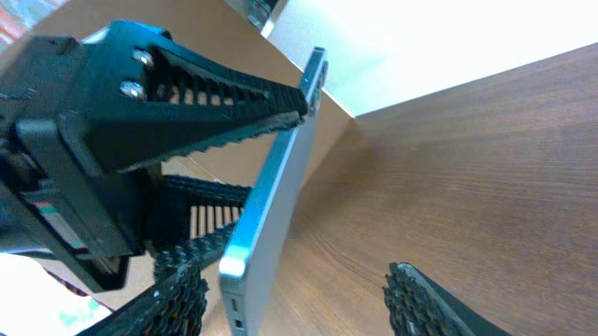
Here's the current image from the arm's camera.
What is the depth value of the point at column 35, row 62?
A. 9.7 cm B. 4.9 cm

A. 9.7 cm

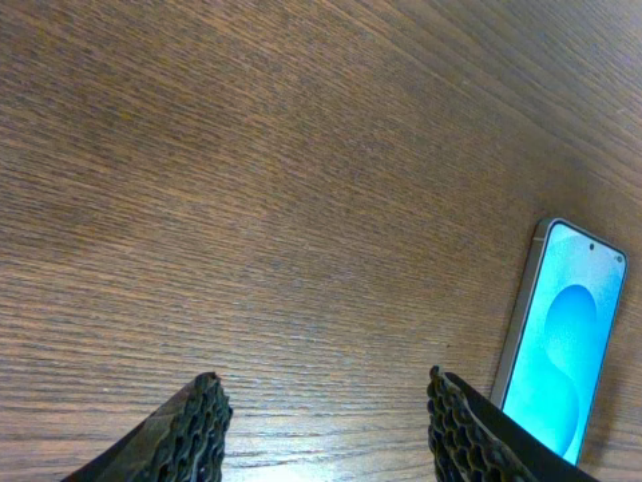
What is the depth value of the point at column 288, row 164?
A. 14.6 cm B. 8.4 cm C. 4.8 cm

A. 14.6 cm

